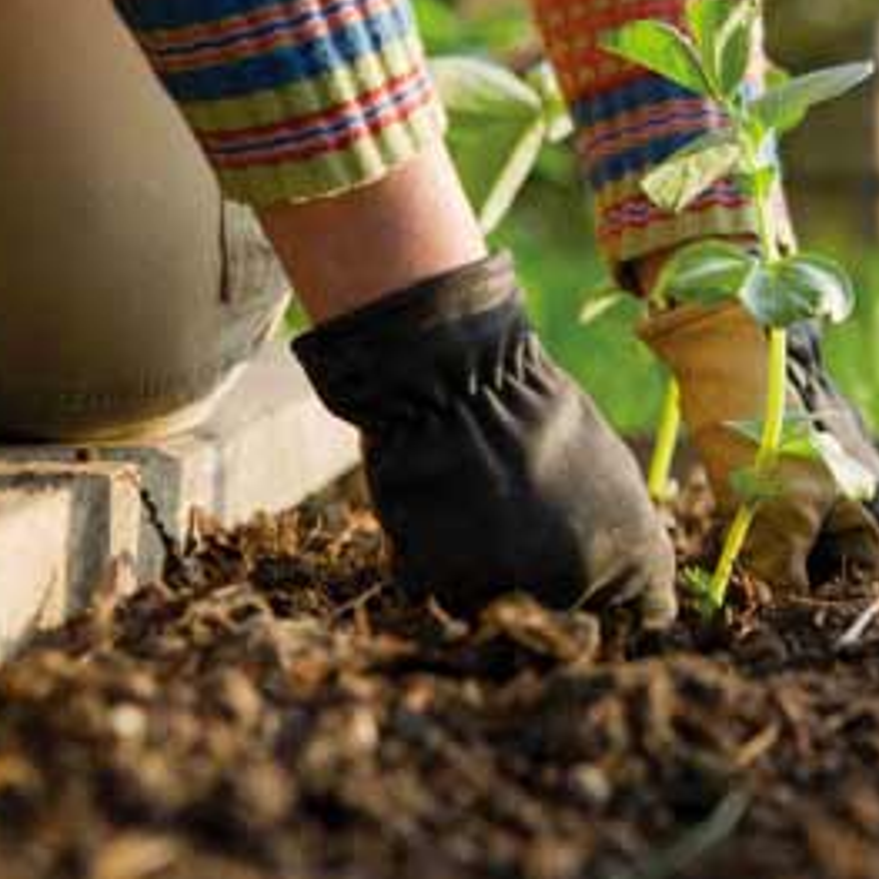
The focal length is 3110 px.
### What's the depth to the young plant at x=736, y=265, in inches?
The camera is 46.4 inches from the young plant at x=736, y=265.

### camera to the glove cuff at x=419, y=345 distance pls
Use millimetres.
Estimated at 1111 millimetres.

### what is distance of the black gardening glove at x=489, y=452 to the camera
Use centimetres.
The black gardening glove at x=489, y=452 sits about 112.0 centimetres away.

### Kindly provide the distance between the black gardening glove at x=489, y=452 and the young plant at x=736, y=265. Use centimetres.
About 12.5 centimetres.

